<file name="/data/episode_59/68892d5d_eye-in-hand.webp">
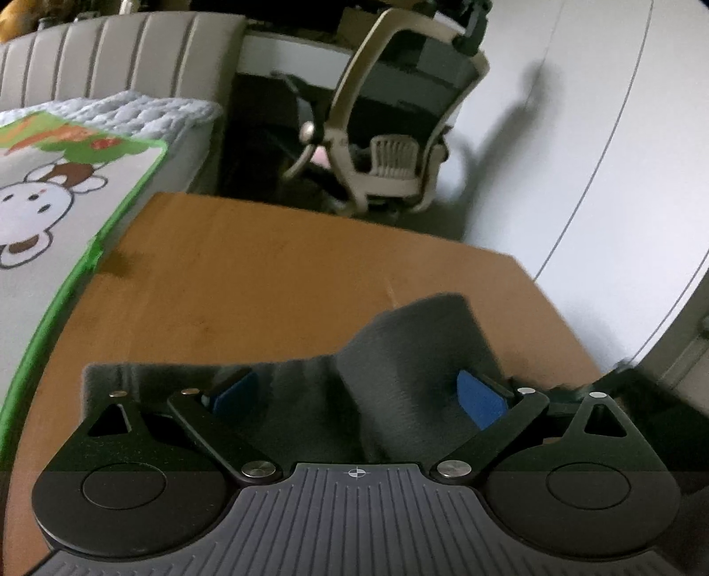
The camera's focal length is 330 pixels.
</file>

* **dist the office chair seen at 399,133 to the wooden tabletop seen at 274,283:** 78.9cm
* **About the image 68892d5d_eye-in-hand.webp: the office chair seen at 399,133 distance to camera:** 88.7cm
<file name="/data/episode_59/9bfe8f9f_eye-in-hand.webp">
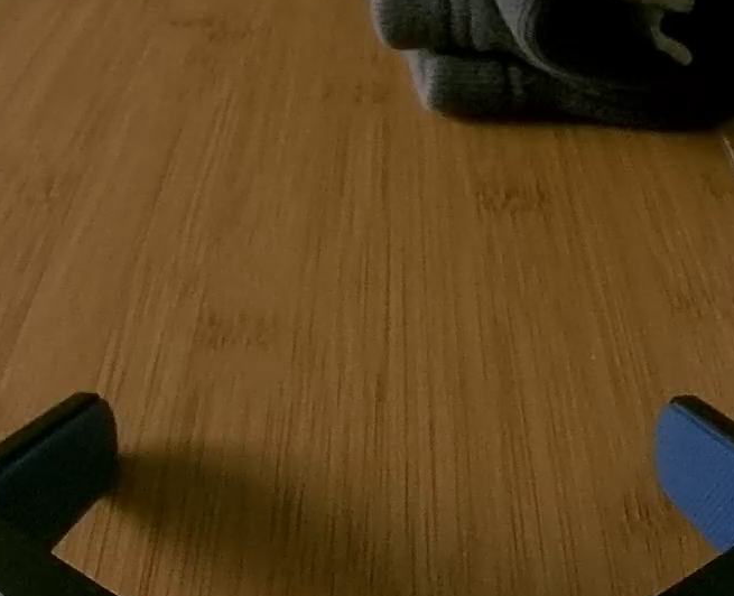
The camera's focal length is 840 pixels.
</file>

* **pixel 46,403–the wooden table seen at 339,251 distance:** 7.6cm
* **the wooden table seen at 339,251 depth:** 19.7cm
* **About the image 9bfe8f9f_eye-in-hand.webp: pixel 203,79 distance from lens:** 25.1cm
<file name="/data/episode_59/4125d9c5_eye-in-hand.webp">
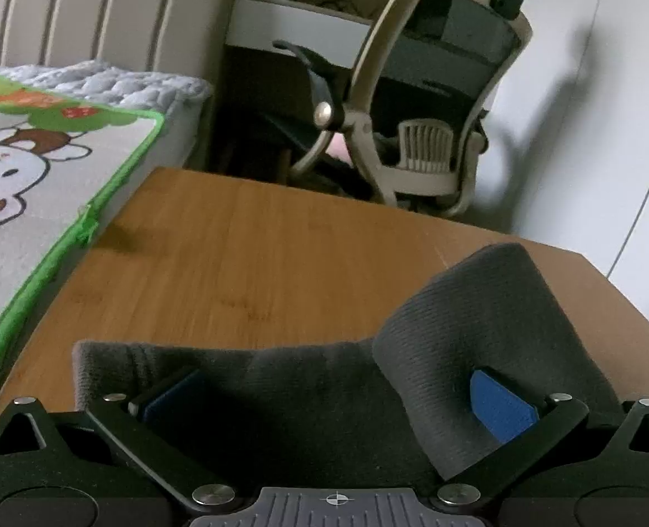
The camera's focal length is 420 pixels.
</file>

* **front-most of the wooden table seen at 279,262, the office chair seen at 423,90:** The wooden table
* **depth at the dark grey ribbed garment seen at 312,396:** 16.2cm
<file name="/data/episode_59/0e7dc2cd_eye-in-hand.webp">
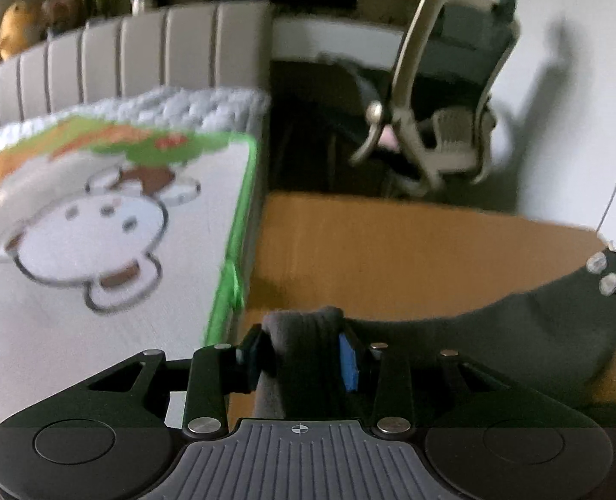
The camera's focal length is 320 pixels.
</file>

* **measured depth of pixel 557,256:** 30.1cm
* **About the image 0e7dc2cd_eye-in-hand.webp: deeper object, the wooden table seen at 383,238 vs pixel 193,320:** The wooden table seen at 383,238
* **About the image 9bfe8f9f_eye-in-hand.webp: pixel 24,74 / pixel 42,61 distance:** 0.9cm
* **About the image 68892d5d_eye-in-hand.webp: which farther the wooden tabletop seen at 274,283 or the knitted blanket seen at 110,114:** The knitted blanket
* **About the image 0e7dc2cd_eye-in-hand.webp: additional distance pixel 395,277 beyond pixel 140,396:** 19.1cm
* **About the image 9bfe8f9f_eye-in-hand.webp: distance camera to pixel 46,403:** 16.5cm
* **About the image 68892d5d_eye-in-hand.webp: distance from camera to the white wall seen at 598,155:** 62.8cm
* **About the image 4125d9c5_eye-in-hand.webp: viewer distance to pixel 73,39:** 93.2cm
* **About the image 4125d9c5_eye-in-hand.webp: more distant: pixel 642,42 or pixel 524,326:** Pixel 642,42
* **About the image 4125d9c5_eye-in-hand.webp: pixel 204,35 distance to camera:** 102.1cm
